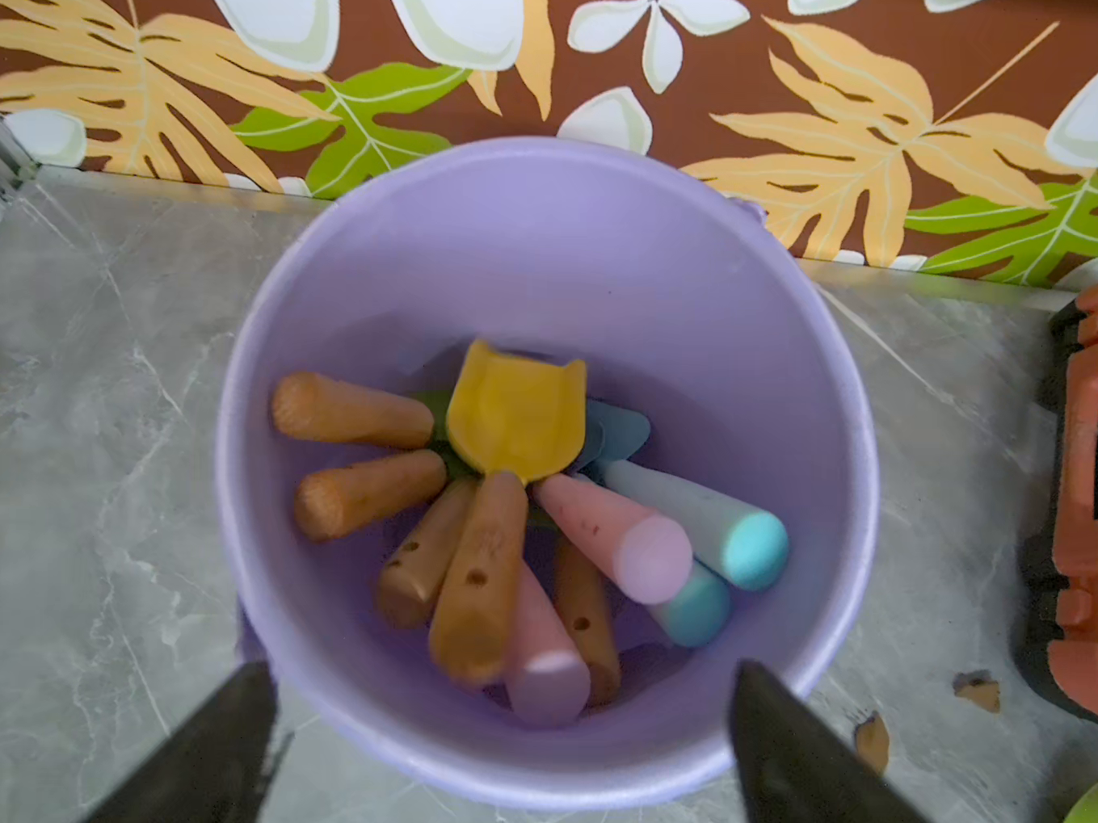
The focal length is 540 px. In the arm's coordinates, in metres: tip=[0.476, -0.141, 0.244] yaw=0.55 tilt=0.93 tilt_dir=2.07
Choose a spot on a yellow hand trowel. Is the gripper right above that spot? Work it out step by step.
Yellow hand trowel: pixel (519, 401)
Where the gripper would land: (472, 687)
Error right in the picture ≈ 0.016 m
Error up in the picture ≈ 0.103 m
Picture right, in the arm's axes = (cos(yaw), sin(yaw)) = (cos(0.55), sin(0.55)) = (0.853, 0.523)
Picture up, in the arm's axes = (-sin(yaw), cos(yaw)) = (-0.523, 0.853)
Move = error right × picture right + error up × picture up = 0.016 × (0.853, 0.523) + 0.103 × (-0.523, 0.853) = (-0.040, 0.096) m
Goal = tip + move = (0.476, -0.141) + (-0.040, 0.096) = (0.436, -0.045) m
Distance to move = √((-0.040)² + 0.096²) = 0.104 m
Lined up (within 0.02 m)? 0.104 ≥ 0.02, so no
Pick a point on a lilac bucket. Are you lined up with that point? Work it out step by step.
Lilac bucket: pixel (562, 249)
Where the gripper would land: (472, 687)
Error right in the picture ≈ 0.034 m
Error up in the picture ≈ 0.163 m
Picture right, in the arm's axes = (cos(yaw), sin(yaw)) = (cos(0.55), sin(0.55)) = (0.853, 0.523)
Picture up, in the arm's axes = (-sin(yaw), cos(yaw)) = (-0.523, 0.853)
Move = error right × picture right + error up × picture up = 0.034 × (0.853, 0.523) + 0.163 × (-0.523, 0.853) = (-0.056, 0.157) m
Goal = tip + move = (0.476, -0.141) + (-0.056, 0.157) = (0.420, 0.016) m
Distance to move = √((-0.056)² + 0.157²) = 0.167 m
Lined up (within 0.02 m)? 0.167 ≥ 0.02, so no
